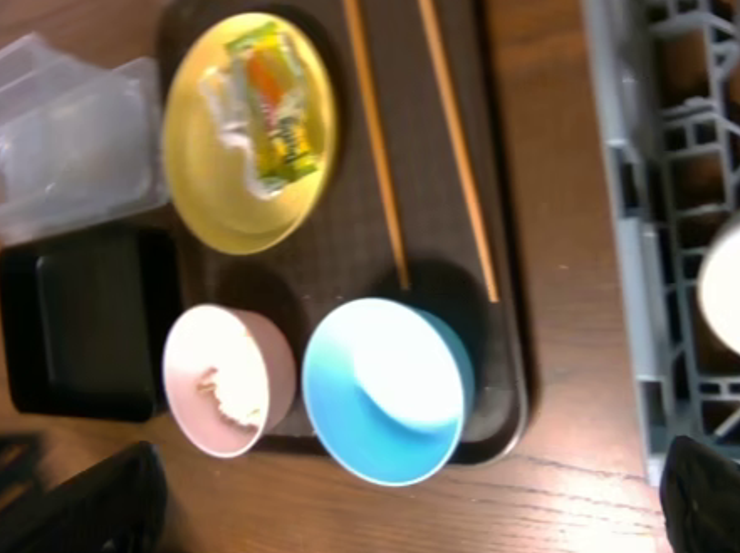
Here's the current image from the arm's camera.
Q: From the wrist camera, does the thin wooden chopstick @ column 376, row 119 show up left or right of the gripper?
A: left
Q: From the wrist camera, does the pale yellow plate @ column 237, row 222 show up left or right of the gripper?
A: left
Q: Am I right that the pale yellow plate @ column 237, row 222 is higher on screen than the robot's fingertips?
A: yes
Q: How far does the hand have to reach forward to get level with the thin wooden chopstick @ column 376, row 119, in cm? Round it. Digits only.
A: 32
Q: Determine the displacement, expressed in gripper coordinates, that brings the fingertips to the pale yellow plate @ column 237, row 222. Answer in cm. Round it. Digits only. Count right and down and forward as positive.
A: [-14, 7, 37]
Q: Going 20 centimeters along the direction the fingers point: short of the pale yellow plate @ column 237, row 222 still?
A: yes
